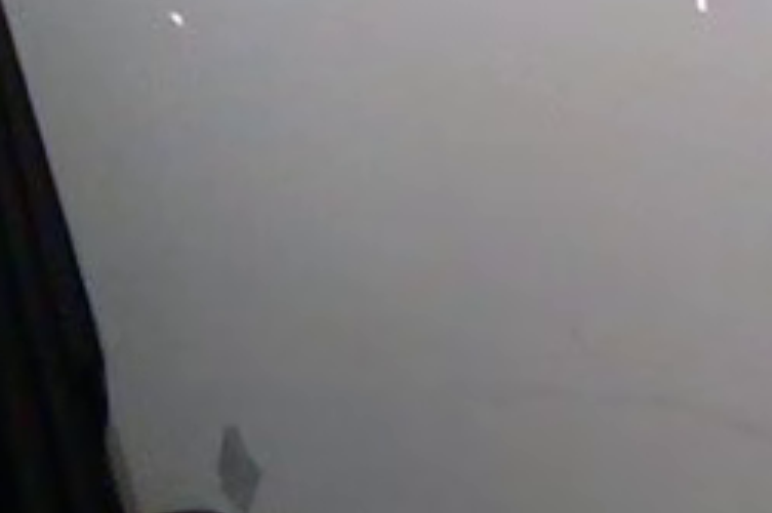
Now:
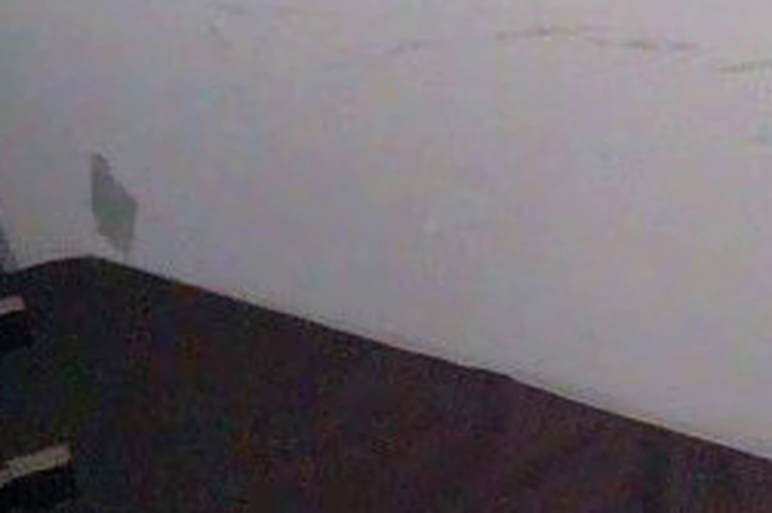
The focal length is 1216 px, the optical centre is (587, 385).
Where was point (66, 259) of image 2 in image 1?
[187, 512]
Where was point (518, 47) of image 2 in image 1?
[634, 410]
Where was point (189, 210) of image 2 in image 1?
[311, 489]
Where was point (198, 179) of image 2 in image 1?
[323, 464]
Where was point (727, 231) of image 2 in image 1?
out of view
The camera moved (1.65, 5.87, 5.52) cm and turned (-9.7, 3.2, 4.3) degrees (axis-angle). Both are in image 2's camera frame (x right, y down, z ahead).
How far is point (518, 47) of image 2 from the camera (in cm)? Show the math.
Match in image 1: (634, 410)
Lens distortion: small
Without the rotation = (634, 410) rotated by (9.7, -3.2, -4.3) degrees = (560, 202)
Shift in y = 202 - 47 = 155 px
Pixels from centre = 202 - 385 = -183 px
Depth = (focal length * move down - pixels from centre * move ahead) / shift = (1216 * 5.87 - (-183) * 5.52) / 155 = (7137.92 - (-1010.16)) / 155 = 8148.08 / 155 = 52.6 cm
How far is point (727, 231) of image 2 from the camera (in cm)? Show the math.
Match in image 1: out of view, so can't triangulate
Depth by eye: about 48.8 cm
